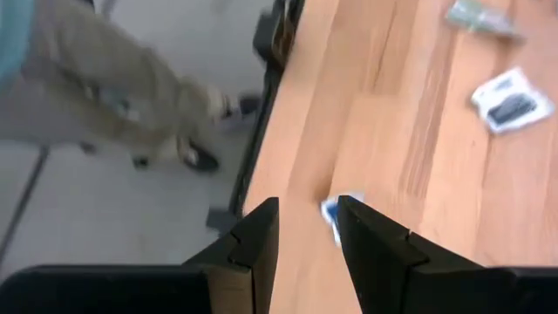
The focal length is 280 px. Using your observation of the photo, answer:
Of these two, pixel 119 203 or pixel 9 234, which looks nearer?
pixel 119 203

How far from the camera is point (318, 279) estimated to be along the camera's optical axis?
28.7 centimetres

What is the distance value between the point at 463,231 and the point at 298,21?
298 mm

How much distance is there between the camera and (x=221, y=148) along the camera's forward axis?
1.27 meters

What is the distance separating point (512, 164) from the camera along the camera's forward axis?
258mm

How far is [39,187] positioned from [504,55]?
207.1cm

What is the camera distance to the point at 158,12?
1549mm

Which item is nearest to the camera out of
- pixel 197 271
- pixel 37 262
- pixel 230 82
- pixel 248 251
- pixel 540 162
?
pixel 197 271

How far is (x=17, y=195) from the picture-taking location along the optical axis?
1.62 meters

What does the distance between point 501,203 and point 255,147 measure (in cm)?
25.1

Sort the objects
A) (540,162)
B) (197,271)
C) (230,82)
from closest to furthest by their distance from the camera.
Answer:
(197,271)
(540,162)
(230,82)

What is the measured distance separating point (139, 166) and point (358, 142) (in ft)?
4.33

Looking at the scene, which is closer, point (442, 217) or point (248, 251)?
point (248, 251)

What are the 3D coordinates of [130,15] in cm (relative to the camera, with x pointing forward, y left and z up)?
(160.8, 86.2, 82.7)

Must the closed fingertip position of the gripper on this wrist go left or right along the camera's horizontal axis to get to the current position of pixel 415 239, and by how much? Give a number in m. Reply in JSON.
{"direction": "right", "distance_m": 0.023}

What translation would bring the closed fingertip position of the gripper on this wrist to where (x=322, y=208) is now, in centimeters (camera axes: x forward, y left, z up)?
(19.2, -3.4, -3.4)

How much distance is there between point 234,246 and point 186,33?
1621 mm

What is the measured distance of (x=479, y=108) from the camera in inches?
10.81

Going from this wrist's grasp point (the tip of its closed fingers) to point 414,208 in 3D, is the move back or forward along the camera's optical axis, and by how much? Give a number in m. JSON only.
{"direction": "forward", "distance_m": 0.165}

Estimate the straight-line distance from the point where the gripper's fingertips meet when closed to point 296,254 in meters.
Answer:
0.21

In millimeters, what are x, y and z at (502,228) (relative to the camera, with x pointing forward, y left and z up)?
(250, -200, -62)

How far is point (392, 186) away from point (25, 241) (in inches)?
78.75

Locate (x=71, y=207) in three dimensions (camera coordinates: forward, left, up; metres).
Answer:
(1.477, 1.106, -0.255)

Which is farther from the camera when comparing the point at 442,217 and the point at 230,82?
the point at 230,82

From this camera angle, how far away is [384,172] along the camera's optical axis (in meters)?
0.29

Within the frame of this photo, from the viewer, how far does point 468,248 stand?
255 mm

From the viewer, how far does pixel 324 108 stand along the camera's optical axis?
12.73 inches
